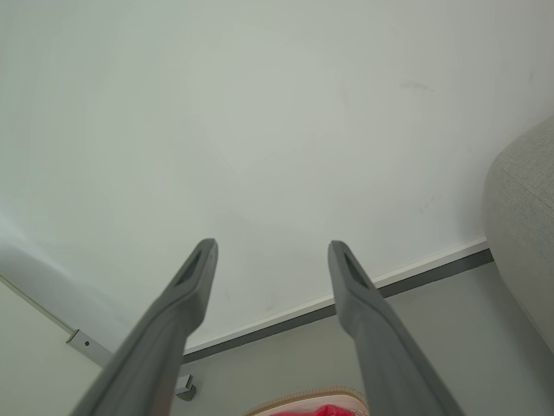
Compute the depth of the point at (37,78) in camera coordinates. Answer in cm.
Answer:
55.9
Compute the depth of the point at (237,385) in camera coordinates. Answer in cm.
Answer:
76.1
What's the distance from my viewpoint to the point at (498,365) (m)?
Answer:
0.449
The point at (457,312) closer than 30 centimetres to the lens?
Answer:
no
